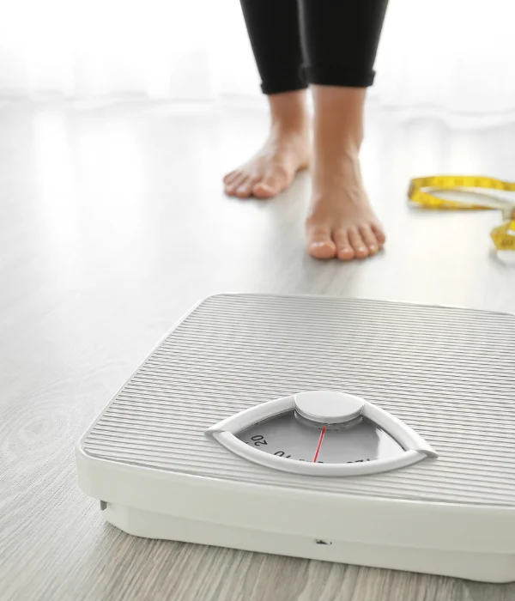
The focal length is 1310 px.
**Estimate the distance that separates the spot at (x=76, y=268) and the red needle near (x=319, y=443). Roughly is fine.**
23 inches

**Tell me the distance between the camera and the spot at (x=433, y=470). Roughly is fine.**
36 inches

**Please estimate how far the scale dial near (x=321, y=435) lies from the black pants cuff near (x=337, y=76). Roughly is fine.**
26 inches

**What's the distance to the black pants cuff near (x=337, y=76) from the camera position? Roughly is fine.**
59 inches

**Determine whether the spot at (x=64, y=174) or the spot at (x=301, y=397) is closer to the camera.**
the spot at (x=301, y=397)

